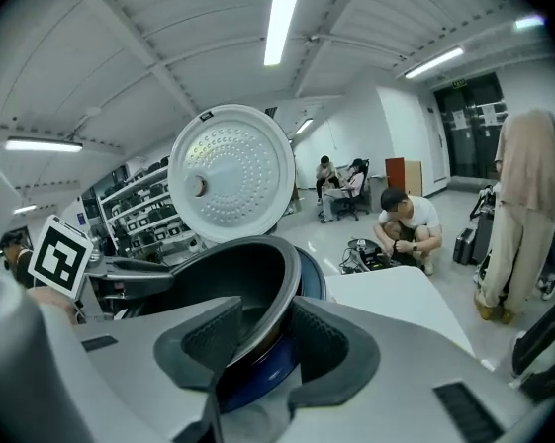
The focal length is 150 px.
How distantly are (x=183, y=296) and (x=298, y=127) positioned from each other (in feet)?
17.36

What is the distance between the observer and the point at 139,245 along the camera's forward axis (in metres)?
2.36

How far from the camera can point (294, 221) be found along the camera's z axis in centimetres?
352.2

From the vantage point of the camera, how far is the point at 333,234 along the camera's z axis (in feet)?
7.81

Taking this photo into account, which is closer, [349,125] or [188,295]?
[188,295]

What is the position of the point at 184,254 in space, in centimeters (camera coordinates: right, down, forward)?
(-185.8, 66.9, 264.0)

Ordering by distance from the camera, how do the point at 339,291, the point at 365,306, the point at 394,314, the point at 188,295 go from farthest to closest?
the point at 339,291 > the point at 365,306 > the point at 394,314 > the point at 188,295

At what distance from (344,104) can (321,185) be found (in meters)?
2.01

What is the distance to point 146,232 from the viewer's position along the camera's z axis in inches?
94.19

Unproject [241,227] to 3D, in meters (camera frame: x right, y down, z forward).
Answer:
(-0.070, 0.013, 0.286)

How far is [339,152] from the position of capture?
360.0 cm

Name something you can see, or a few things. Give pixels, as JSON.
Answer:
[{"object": "rice cooker", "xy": [250, 373]}]

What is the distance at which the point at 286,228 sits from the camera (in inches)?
125.35

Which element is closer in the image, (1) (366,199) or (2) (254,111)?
(2) (254,111)

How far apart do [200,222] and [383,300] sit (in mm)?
459

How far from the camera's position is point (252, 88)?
2.23 metres

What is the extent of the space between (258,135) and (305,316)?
26.9 cm

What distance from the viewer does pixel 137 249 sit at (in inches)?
91.61
